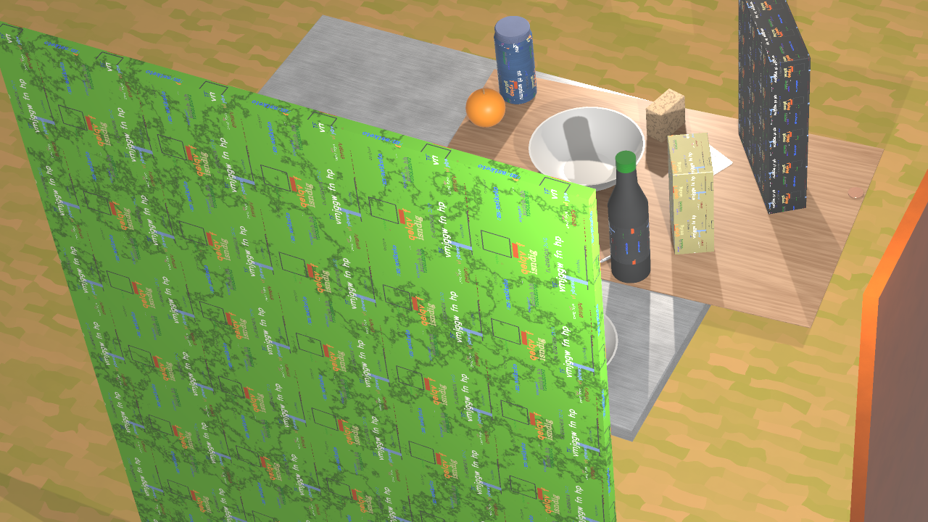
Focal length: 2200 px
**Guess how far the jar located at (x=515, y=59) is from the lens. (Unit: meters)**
3.56 metres

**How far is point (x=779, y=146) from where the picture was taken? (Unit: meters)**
3.31 metres

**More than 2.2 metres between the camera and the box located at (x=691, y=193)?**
yes

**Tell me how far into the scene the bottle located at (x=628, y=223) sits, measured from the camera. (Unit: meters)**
3.24 metres

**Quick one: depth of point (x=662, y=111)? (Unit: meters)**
3.51 metres

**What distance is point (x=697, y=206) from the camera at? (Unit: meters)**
3.29 metres

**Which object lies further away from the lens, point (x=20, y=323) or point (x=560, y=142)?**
point (x=20, y=323)

